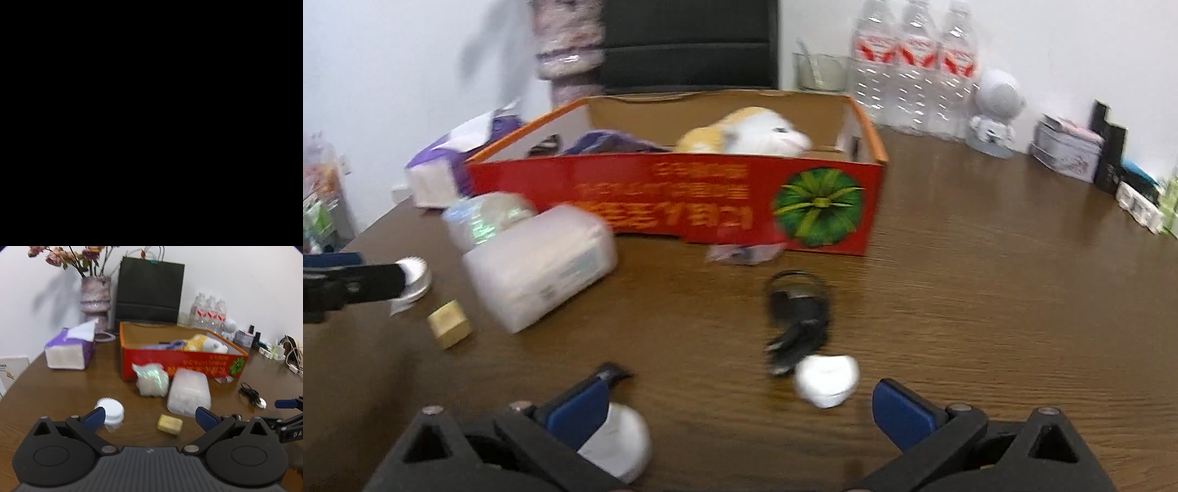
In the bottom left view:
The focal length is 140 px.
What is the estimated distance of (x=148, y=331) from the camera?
1.495 feet

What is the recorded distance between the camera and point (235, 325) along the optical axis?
24.90 inches

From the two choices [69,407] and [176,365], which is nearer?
[69,407]

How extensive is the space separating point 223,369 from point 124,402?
0.243 metres

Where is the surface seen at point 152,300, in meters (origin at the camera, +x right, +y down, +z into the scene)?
(0.004, -0.281, 0.497)

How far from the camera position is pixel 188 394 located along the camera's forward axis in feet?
0.653

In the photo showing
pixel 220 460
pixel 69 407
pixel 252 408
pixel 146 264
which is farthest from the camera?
pixel 146 264

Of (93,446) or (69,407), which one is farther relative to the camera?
(69,407)

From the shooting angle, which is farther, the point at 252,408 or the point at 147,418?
the point at 252,408

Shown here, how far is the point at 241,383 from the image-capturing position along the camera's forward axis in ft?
1.030

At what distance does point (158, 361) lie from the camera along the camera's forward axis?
0.261 meters

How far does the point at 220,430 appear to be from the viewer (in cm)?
7.4

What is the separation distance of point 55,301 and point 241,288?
1.006 metres

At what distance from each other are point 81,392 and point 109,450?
0.205m

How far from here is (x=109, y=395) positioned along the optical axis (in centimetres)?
23.7

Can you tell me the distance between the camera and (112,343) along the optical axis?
446 mm

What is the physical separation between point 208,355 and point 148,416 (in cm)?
17.6

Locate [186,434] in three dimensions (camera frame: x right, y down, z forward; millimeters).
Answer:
(50, 87, 183)

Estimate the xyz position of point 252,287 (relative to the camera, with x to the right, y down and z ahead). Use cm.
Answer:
(62.1, -52.9, 57.6)

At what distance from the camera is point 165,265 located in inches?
17.01

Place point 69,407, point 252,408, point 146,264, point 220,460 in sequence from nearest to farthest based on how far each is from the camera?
point 220,460, point 69,407, point 252,408, point 146,264

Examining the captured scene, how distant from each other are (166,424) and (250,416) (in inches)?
6.96

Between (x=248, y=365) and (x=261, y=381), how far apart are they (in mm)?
108
